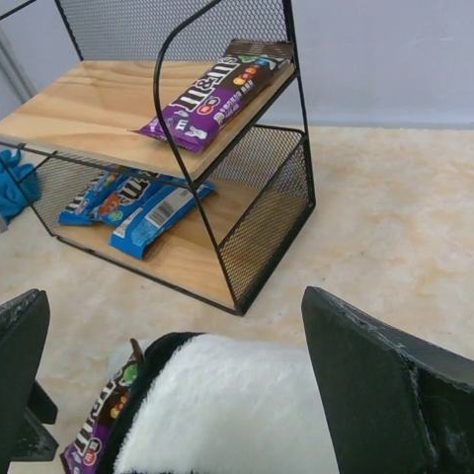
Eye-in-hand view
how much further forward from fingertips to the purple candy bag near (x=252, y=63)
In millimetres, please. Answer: Ignoring sideways offset, the purple candy bag near (x=252, y=63) is ahead of the fingertips along the approach axis by 240 millimetres.
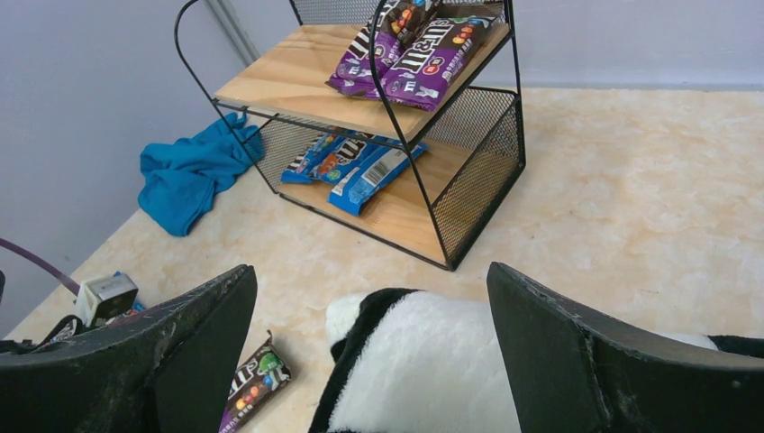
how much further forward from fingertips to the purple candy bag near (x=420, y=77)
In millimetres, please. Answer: Ignoring sideways offset, the purple candy bag near (x=420, y=77) is ahead of the fingertips along the approach axis by 180 millimetres.
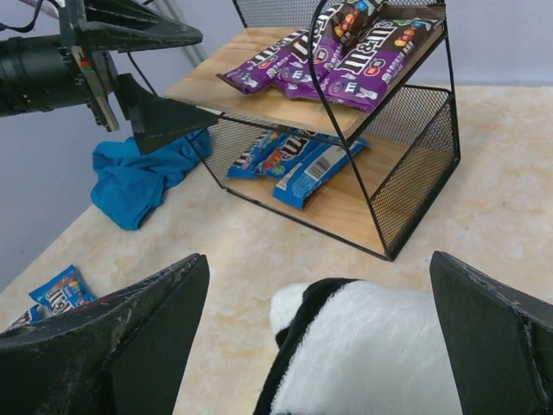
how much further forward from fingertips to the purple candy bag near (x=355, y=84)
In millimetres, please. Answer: Ignoring sideways offset, the purple candy bag near (x=355, y=84) is ahead of the fingertips along the approach axis by 172 millimetres.
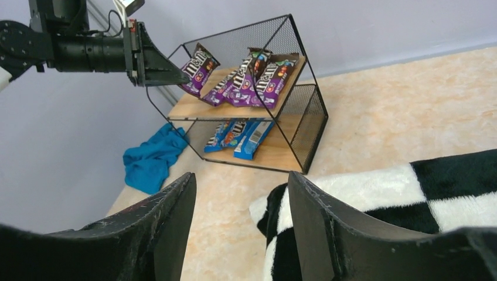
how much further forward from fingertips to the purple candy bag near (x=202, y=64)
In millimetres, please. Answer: Ignoring sideways offset, the purple candy bag near (x=202, y=64) is ahead of the fingertips along the approach axis by 366 millimetres.
